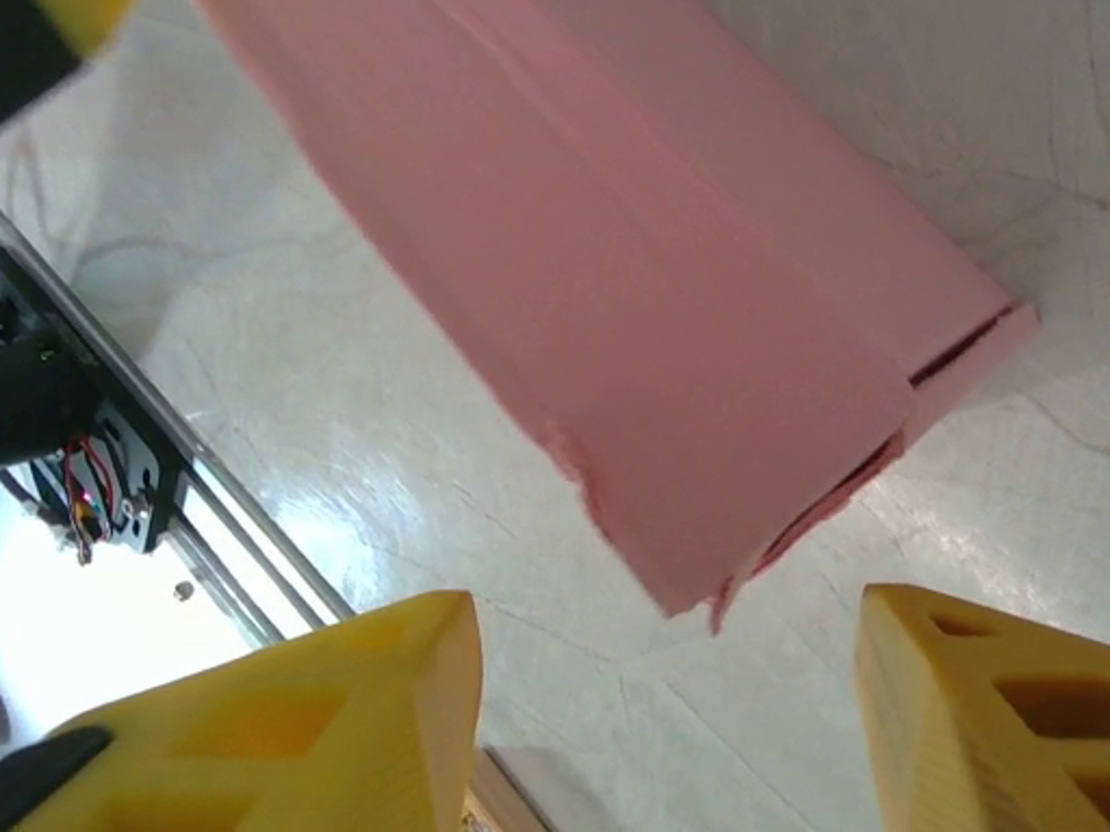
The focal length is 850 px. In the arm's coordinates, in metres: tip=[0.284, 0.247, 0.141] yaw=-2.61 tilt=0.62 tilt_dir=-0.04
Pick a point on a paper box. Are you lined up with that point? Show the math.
Paper box: pixel (597, 291)
Going straight down, the gripper lands at: (705, 600)
Gap right in the picture: about -0.020 m
Gap up in the picture: about 0.036 m
Picture right, in the arm's axes = (cos(yaw), sin(yaw)) = (cos(-2.61), sin(-2.61)) = (-0.862, -0.507)
Picture up, in the arm's axes = (-sin(yaw), cos(yaw)) = (0.507, -0.862)
Move = gap right * picture right + gap up * picture up = -0.020 * (-0.862, -0.507) + 0.036 * (0.507, -0.862) = (0.035, -0.021) m
Goal = tip + move = (0.284, 0.247) + (0.035, -0.021) = (0.319, 0.226) m
Distance to move = sqrt(0.035^2 + (-0.021)^2) = 0.041 m
Lined up (within 0.02 m)? 0.041 >= 0.02, so no
